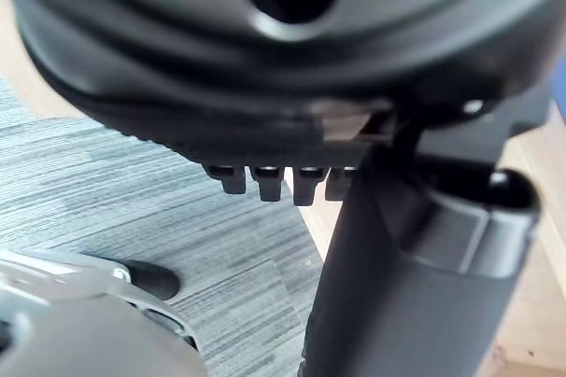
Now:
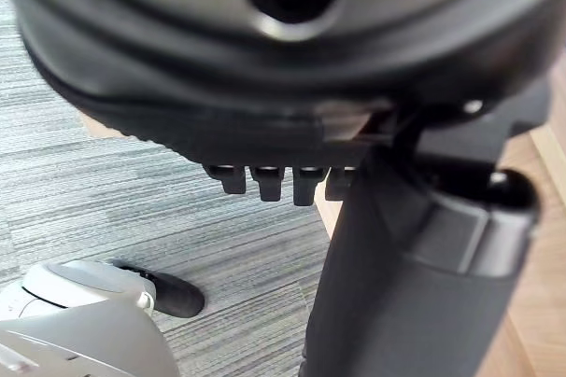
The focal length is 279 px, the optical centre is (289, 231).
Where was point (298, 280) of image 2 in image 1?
[272, 257]
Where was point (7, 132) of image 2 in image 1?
out of view
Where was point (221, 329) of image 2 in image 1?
[200, 311]
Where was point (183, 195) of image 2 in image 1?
[144, 177]
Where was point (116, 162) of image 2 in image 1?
[65, 145]
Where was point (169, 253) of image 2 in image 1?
[137, 239]
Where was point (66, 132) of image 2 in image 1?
[4, 114]
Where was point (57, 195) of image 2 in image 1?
[5, 185]
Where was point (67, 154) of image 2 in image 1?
[10, 139]
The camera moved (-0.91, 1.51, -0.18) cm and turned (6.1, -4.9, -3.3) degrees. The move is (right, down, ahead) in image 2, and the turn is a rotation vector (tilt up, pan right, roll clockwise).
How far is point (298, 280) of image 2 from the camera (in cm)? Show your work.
Match in image 1: (272, 257)
Lens distortion: small
Without the rotation = (272, 257) rotated by (-6.1, 4.9, 3.3) degrees = (293, 287)
Shift in y = 287 − 280 = 7 px, too small to triangulate
Depth by eye ≈ 63.7 cm
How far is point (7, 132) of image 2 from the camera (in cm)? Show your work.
Match in image 1: out of view, so can't triangulate
Depth by eye ≈ 52.9 cm
